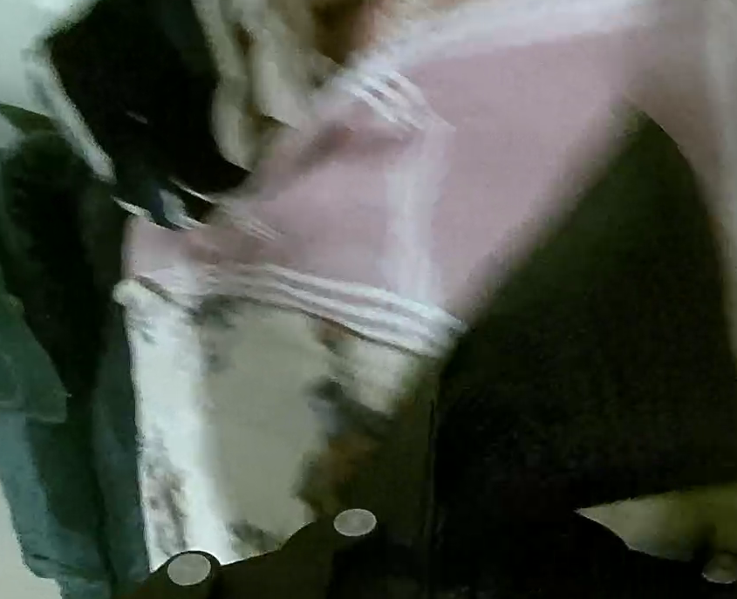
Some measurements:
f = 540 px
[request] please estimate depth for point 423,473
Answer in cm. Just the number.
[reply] 9.3
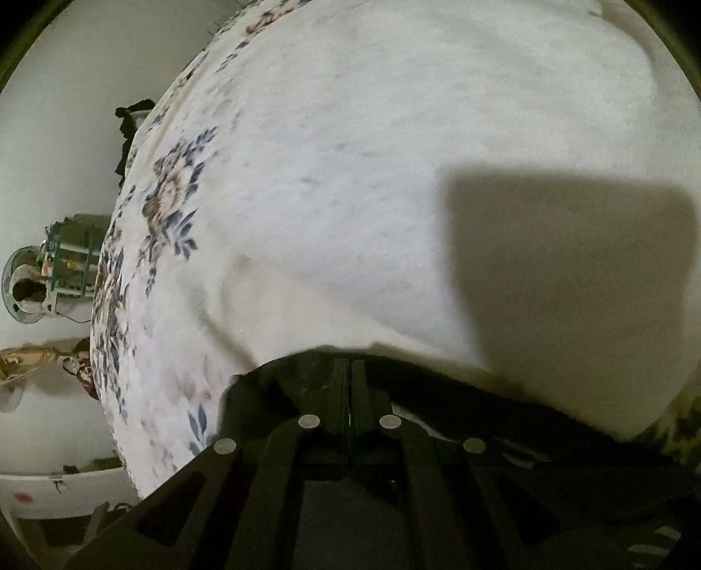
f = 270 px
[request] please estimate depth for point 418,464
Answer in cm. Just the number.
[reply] 6.1
